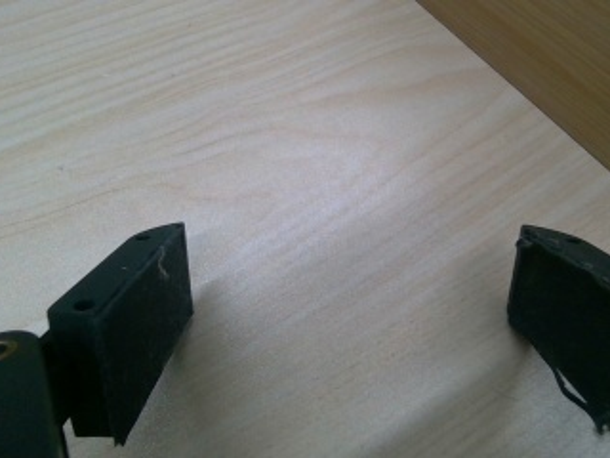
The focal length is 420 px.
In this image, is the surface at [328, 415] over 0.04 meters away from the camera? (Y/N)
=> Y
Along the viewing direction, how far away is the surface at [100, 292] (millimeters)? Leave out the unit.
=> 65
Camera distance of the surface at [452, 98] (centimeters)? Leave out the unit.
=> 13.3
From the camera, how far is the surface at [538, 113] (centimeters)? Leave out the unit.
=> 12.9
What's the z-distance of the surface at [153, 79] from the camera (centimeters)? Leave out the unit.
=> 14.1
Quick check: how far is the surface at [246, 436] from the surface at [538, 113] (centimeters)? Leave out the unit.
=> 12.6
